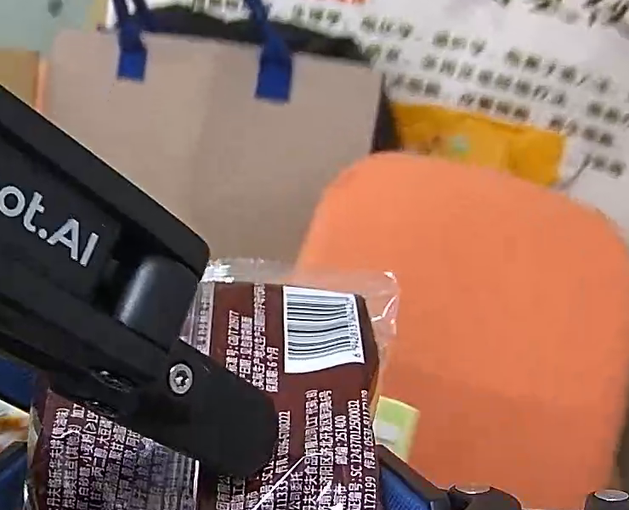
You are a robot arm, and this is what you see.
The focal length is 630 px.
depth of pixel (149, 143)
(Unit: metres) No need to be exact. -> ~0.74m
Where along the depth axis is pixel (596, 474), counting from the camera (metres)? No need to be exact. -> ~0.56m
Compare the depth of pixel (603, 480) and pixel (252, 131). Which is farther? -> pixel (252, 131)
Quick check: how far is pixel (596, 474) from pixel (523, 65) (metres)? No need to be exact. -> ~0.55m
